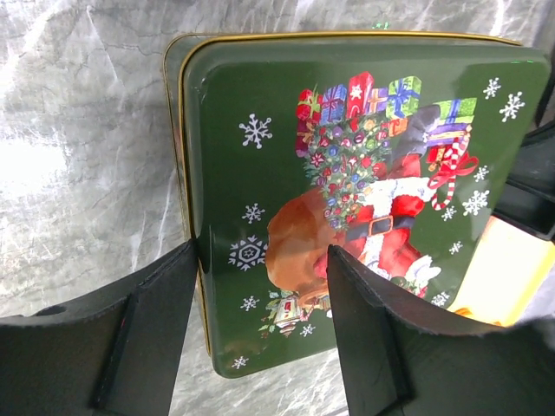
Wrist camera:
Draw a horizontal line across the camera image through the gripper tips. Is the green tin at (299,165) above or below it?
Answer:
above
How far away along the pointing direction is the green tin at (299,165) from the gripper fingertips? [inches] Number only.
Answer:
0.6
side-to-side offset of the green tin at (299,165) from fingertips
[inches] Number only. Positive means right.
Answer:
+0.6
